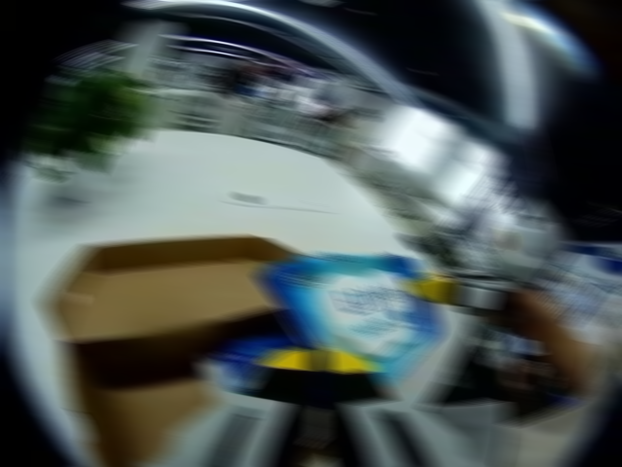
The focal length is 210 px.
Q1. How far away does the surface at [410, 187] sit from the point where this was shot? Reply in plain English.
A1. About 414 cm from the camera.

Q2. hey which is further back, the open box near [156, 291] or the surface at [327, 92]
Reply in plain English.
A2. The surface at [327, 92].

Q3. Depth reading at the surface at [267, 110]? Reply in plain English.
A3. About 204 cm.

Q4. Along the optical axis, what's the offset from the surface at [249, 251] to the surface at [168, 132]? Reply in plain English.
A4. Roughly 24 cm farther from the camera.

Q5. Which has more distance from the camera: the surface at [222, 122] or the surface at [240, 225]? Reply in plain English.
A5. The surface at [222, 122] is farther.

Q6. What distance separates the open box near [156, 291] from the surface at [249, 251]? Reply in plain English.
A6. They're about 17 cm apart.

